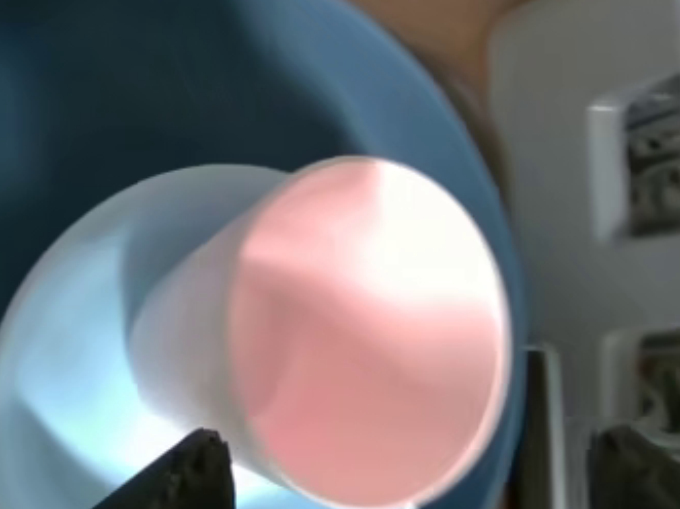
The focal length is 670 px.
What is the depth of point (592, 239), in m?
0.27
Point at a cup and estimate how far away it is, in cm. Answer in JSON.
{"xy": [362, 341], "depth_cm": 15.6}
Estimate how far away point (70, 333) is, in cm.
18.0
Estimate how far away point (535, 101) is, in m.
0.30
